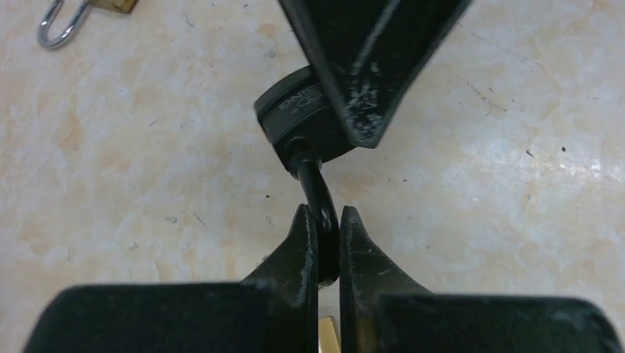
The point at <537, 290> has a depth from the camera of 0.210 m.
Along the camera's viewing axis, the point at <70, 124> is 0.364 m out.
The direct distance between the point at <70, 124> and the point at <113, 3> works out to 0.125 m.
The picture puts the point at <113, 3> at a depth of 0.374 m.
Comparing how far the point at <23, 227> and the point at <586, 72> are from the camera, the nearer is the point at <586, 72>.
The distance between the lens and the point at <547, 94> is 0.237 m.
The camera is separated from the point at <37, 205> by 0.347 m.
